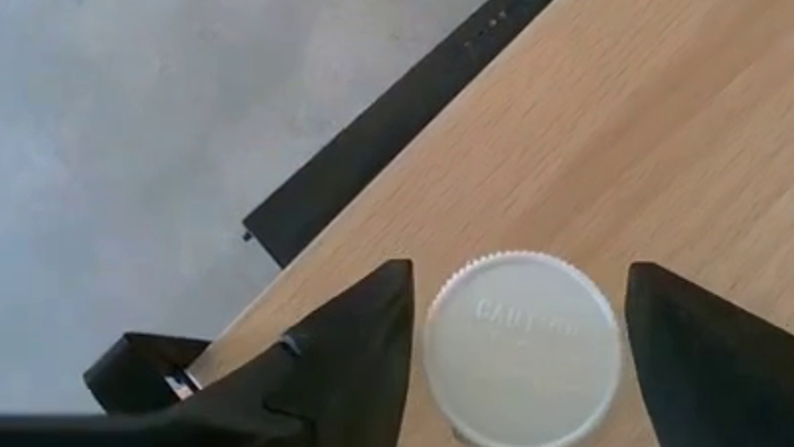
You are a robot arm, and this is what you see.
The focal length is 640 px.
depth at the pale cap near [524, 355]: 3.2 in
